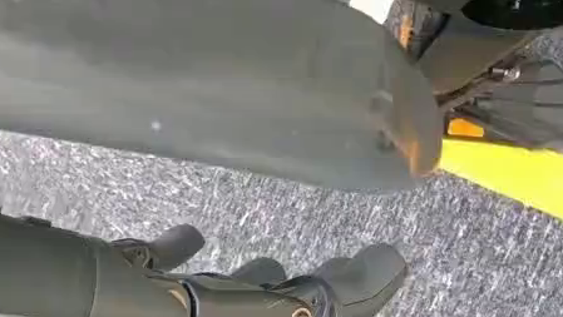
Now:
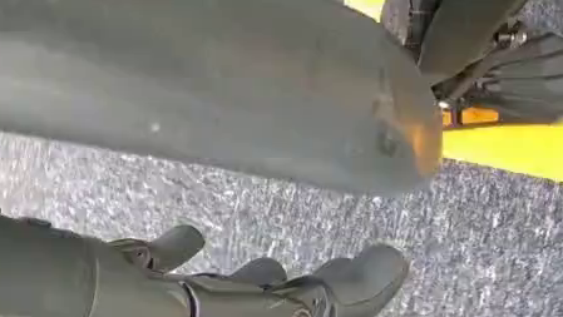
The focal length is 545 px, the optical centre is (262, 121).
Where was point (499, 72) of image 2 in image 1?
[493, 91]
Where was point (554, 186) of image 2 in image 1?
[523, 209]
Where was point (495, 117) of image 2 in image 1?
[481, 133]
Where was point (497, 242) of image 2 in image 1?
[458, 252]
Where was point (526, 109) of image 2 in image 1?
[511, 131]
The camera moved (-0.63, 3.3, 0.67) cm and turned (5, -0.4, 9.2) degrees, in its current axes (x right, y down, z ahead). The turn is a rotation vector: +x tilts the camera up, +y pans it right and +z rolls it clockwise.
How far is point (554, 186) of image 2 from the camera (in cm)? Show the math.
Same point in image 1: (523, 209)
Lens distortion: small
Corrected for the turn = (523, 209) rotated by (-5, 0.4, -9.2) degrees = (546, 214)
Disparity in y = 214 − 186 = 28 px
Pixels from centre = 214 − 121 = 93 px
Depth = (focal length × move down − pixels from centre × move ahead) / disparity = (545 × 3.3 − 93 × 0.67) / 28 = (1798.5 − 62.31) / 28 = 1736.19 / 28 = 62.0 cm
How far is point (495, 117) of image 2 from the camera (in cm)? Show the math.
Same point in image 1: (481, 133)
Lens distortion: small
Corrected for the turn = (481, 133) rotated by (-5, 0.4, -9.2) degrees = (489, 145)
Disparity in y = 145 − 117 = 28 px
Pixels from centre = 145 − 121 = 24 px
Depth = (focal length × move down − pixels from centre × move ahead) / disparity = (545 × 3.3 − 24 × 0.67) / 28 = (1798.5 − 16.08) / 28 = 1782.42 / 28 = 63.7 cm
